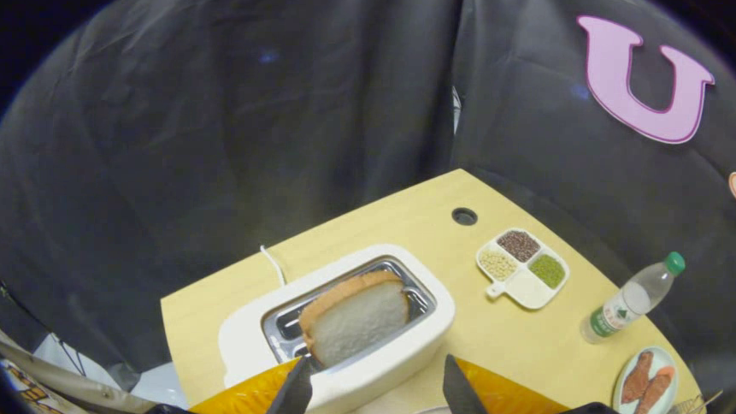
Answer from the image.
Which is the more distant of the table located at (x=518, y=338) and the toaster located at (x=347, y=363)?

The more distant is the table.

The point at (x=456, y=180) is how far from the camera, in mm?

Approximately 683 millimetres.

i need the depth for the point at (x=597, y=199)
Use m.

I'd estimate 0.461 metres.

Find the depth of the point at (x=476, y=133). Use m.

That's 0.681 metres.

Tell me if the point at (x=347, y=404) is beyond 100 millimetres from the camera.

Yes

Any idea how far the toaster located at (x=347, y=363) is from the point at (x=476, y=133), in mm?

Looks like 686 millimetres.

